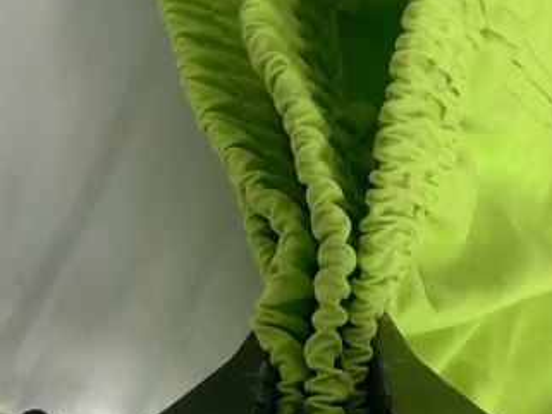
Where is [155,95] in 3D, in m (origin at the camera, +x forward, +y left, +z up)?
(0.200, 0.036, 0.033)

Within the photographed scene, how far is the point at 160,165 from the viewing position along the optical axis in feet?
0.662

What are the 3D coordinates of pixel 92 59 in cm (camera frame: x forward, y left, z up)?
(19.1, 5.2, 4.2)

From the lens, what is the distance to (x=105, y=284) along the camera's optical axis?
19.3cm

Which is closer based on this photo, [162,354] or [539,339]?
[162,354]

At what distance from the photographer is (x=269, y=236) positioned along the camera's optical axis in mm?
123

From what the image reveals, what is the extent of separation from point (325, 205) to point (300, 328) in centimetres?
2.2

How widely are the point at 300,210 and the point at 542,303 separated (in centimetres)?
19.6

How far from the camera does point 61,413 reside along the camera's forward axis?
18.6 centimetres

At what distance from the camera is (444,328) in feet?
0.758

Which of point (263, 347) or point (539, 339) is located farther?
point (539, 339)

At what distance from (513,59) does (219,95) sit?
0.169 m

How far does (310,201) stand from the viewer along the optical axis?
0.374ft

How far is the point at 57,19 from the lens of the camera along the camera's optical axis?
188mm

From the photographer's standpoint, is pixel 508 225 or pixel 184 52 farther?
pixel 508 225

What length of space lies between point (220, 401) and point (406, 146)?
60 mm

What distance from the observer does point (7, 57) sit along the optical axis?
0.182 m

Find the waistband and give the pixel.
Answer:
(313,213)
